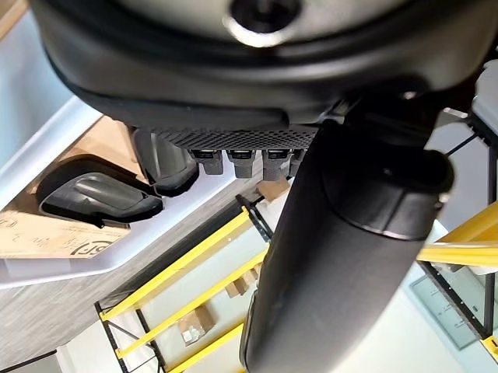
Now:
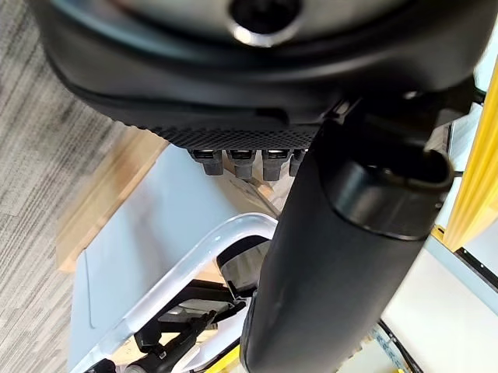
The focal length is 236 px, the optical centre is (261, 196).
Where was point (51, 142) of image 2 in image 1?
out of view
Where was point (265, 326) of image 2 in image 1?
on the gripper
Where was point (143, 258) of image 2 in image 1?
[21, 112]
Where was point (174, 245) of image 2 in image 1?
[65, 92]
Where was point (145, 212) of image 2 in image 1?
[22, 65]
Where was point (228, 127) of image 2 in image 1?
on the gripper
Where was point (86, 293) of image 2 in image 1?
out of view
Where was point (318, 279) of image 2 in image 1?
on the gripper
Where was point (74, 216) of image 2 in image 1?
out of view
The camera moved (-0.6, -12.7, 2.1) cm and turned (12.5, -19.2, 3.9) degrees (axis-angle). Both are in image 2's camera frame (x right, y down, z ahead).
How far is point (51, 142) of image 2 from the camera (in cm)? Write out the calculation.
Same point in image 1: out of view, so can't triangulate
Depth ~ 56.1 cm
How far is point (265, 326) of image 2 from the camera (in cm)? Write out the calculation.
Same point in image 1: it moves with the camera, so can't triangulate
Depth ~ 8.9 cm
